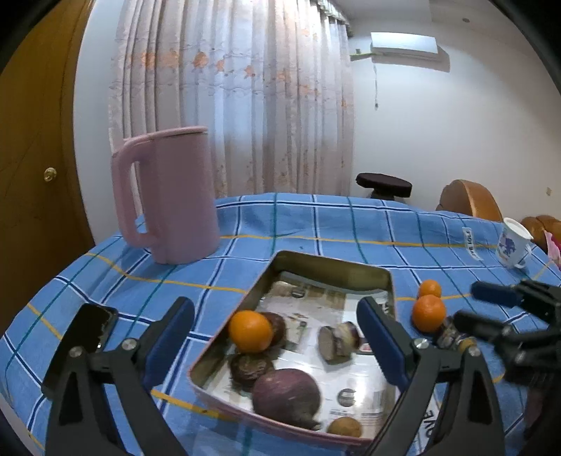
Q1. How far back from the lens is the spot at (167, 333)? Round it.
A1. The camera is 8 cm from the spot at (167, 333).

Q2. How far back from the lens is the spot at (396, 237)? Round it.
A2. The camera is 38 cm from the spot at (396, 237).

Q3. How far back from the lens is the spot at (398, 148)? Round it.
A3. The camera is 202 cm from the spot at (398, 148).

